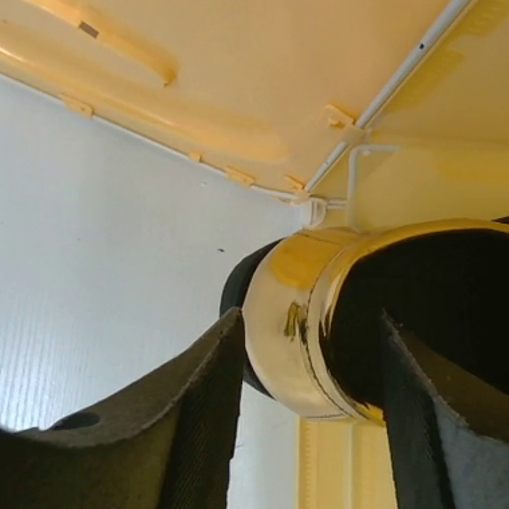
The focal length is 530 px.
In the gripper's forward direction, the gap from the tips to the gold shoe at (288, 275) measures 0.9 inches.
